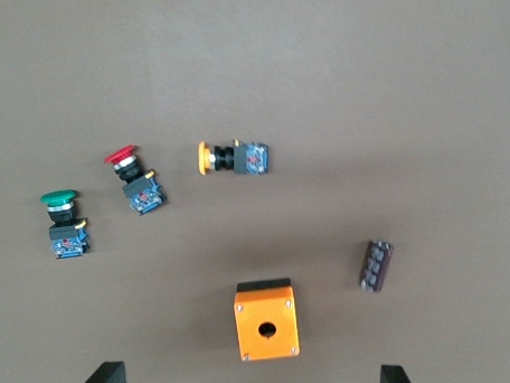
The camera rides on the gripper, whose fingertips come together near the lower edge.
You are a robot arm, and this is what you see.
### So is the green cap at (57, 198) left of the fingers, or right of them?
(a) left (b) right
(a)

### How much does the wrist need to advance for the fingertips to be even with the green cap at (57, 198)?
(a) 514 mm (b) 166 mm (c) 353 mm (d) 242 mm
(c)

